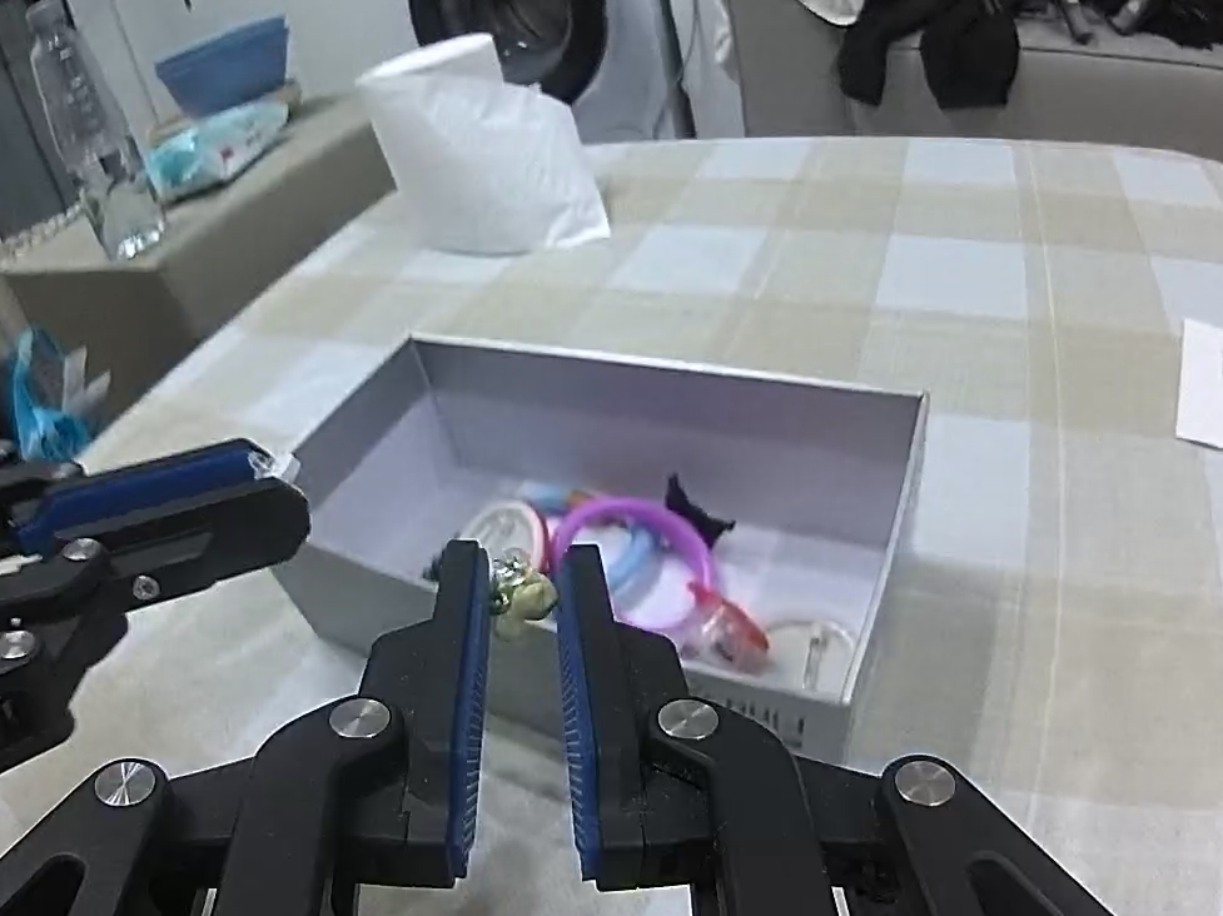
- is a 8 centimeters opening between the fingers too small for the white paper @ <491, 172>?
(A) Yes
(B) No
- A
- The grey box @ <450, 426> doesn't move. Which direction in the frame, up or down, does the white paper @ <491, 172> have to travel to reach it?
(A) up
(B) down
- B
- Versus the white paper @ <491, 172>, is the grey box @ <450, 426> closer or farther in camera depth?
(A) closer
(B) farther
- A
